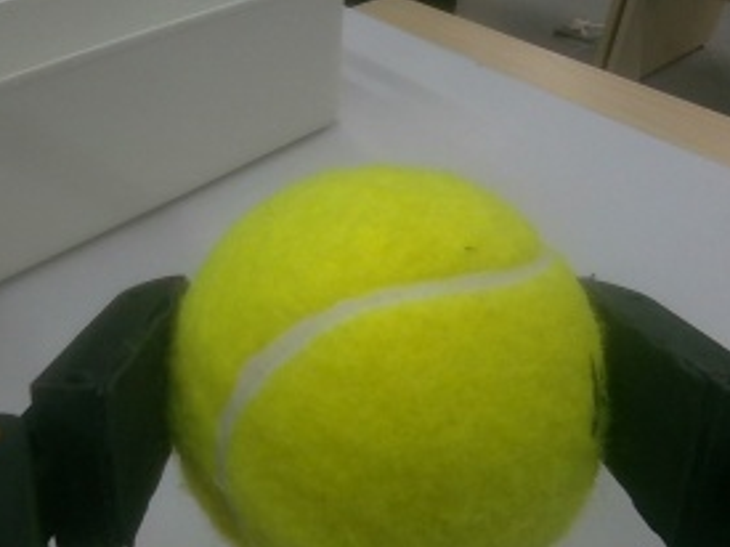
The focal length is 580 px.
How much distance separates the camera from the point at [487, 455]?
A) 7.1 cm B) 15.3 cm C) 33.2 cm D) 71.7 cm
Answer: A
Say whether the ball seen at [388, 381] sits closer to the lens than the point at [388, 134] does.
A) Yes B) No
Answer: A
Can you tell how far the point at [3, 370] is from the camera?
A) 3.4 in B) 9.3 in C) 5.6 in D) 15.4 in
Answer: B
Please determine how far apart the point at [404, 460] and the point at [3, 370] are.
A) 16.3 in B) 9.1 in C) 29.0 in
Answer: B
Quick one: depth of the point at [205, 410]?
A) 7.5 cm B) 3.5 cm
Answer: A
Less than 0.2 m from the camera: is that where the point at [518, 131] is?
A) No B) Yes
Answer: A
